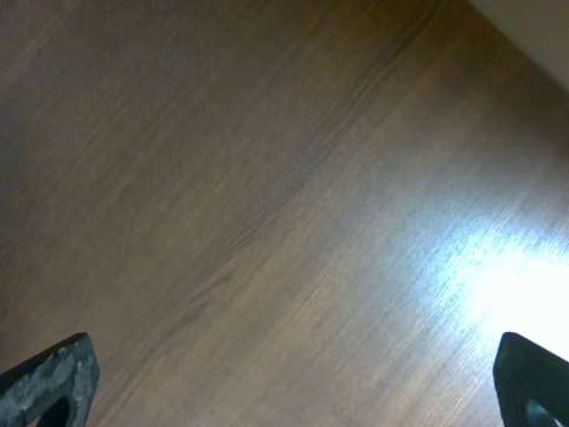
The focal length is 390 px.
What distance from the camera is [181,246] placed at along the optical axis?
1.258ft

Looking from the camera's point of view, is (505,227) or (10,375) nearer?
(10,375)

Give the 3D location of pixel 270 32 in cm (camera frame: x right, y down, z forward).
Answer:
(-1.3, -18.0, 38.2)

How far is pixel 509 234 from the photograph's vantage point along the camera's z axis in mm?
404

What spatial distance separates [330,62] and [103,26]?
0.22 meters

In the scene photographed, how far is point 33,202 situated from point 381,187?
1.115ft

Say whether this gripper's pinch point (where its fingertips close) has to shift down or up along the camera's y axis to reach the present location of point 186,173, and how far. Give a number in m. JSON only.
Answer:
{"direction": "up", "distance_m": 0.074}

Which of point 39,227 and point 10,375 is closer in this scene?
point 10,375

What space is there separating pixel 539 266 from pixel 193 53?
42.7cm

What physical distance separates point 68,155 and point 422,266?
370 mm

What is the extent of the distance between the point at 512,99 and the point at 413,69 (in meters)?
0.11

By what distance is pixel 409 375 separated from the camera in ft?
1.32

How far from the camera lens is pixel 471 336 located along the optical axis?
1.329 ft

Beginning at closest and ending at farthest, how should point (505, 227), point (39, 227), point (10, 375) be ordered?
1. point (10, 375)
2. point (39, 227)
3. point (505, 227)

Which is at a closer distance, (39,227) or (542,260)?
(39,227)

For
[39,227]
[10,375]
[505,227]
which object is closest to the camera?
[10,375]

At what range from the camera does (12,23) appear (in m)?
0.37

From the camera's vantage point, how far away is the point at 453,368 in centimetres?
40.5

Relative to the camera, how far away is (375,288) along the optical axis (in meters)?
0.40

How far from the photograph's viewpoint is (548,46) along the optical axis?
373 millimetres

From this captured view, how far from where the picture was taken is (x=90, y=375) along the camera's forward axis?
0.308ft

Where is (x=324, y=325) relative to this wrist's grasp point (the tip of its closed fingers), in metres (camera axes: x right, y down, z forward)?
(0.038, 0.081, 0.300)

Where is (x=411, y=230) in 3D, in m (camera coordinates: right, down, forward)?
(0.134, 0.018, 0.397)

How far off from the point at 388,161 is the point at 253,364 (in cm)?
24.9

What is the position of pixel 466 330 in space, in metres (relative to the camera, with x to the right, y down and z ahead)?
(0.196, 0.126, 0.405)

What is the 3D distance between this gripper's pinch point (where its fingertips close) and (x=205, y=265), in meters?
0.30

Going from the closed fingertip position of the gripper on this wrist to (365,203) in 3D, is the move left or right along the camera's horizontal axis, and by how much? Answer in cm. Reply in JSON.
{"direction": "right", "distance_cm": 8.0}
